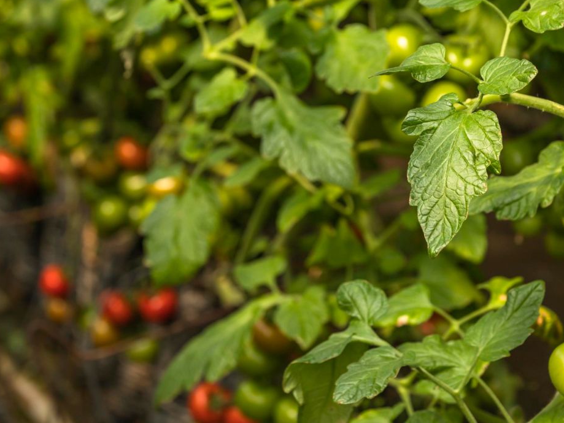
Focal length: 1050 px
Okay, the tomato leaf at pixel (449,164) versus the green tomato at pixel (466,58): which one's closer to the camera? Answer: the tomato leaf
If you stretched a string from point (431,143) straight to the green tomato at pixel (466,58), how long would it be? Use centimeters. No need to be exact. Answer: about 21 cm
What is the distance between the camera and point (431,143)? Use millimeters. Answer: about 647 mm
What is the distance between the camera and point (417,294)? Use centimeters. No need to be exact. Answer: about 78 cm
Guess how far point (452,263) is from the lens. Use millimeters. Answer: about 890 mm
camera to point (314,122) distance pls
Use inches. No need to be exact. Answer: about 34 in
